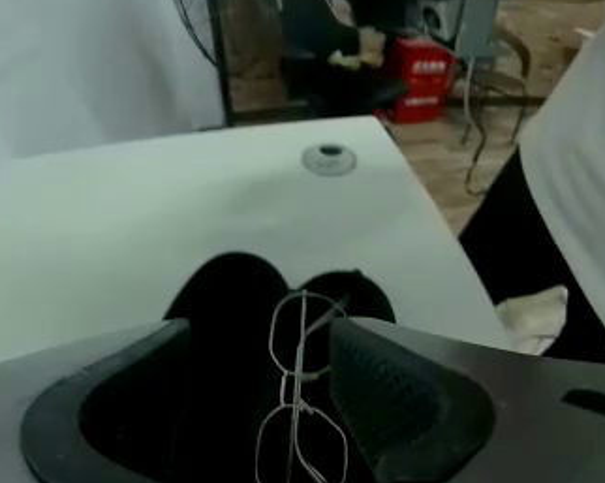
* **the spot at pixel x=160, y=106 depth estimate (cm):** 96.6
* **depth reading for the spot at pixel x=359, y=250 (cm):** 24.2
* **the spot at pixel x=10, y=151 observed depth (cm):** 30.8
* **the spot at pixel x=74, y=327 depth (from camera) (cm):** 18.4
